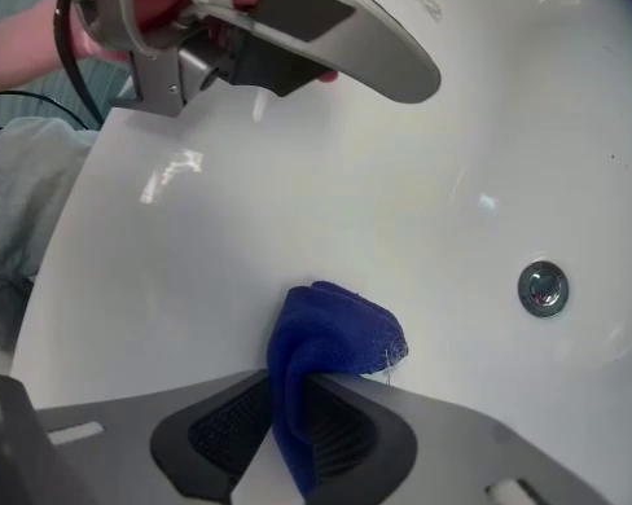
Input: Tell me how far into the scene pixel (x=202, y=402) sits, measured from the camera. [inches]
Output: 2.1 inches
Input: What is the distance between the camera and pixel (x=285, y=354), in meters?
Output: 0.102 meters
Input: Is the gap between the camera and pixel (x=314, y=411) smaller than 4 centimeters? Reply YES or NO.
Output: NO
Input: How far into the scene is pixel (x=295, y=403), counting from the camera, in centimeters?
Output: 9.0 centimeters
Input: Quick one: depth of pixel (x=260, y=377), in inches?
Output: 3.4 inches
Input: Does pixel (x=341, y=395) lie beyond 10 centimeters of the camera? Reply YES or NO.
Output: NO
